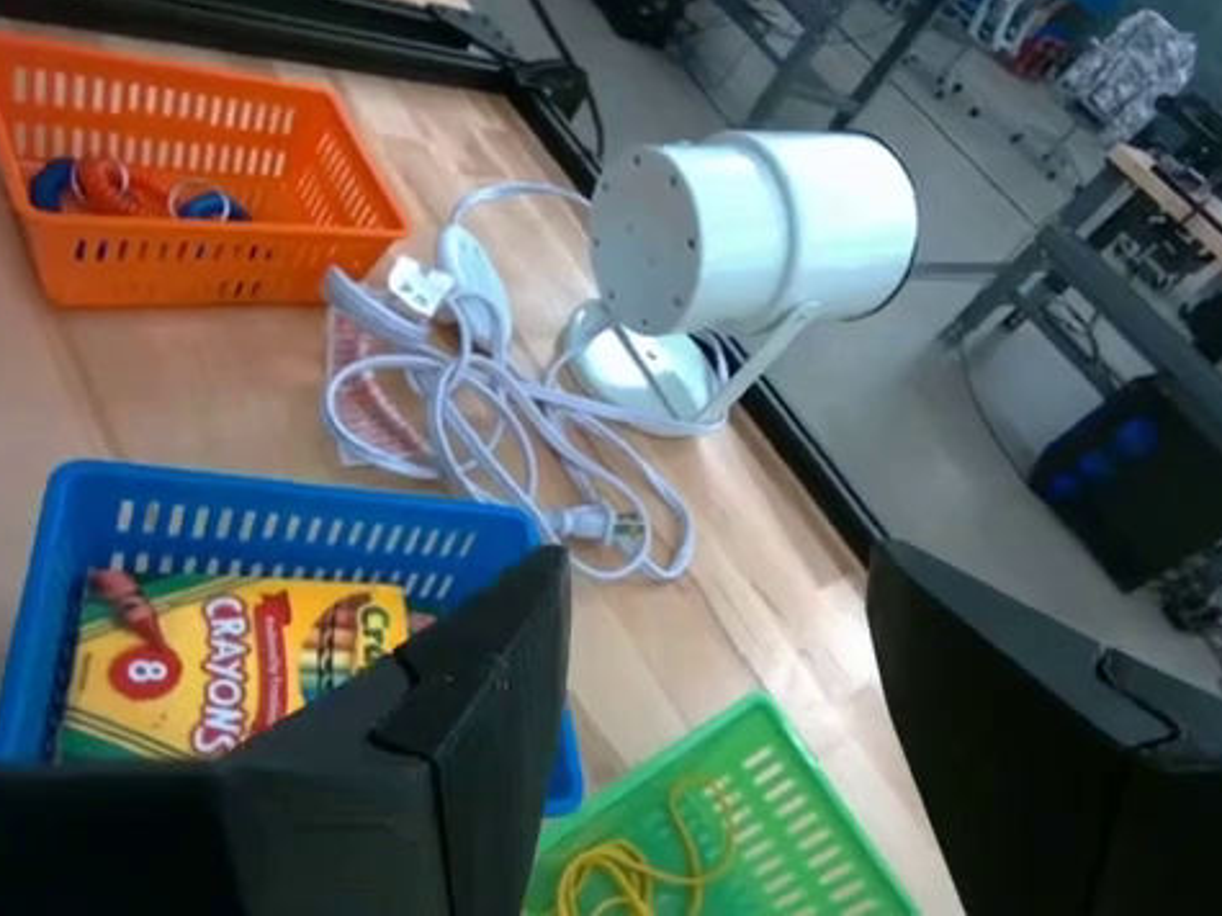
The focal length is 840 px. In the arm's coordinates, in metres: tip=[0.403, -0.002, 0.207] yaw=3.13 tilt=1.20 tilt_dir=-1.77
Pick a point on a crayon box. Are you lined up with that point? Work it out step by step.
Crayon box: at (189, 665)
Where the gripper would land if lowered vertically: below the picture
Offset right in the picture ≈ -0.078 m
Offset up in the picture ≈ 0.066 m
Picture right, in the arm's axes = (cos(yaw), sin(yaw)) = (cos(3.13), sin(3.13)) = (-1.000, 0.012)
Picture up, in the arm's axes = (-sin(yaw), cos(yaw)) = (-0.012, -1.000)
Move = offset right × picture right + offset up × picture up = -0.078 × (-1.000, 0.012) + 0.066 × (-0.012, -1.000) = (0.077, -0.067) m
Target = tip + move = (0.403, -0.002) + (0.077, -0.067) = (0.480, -0.069) m
Distance to move = √(0.077² + (-0.067)²) = 0.102 m
Lined up (within 0.02 m)? 0.102 ≥ 0.02, so no
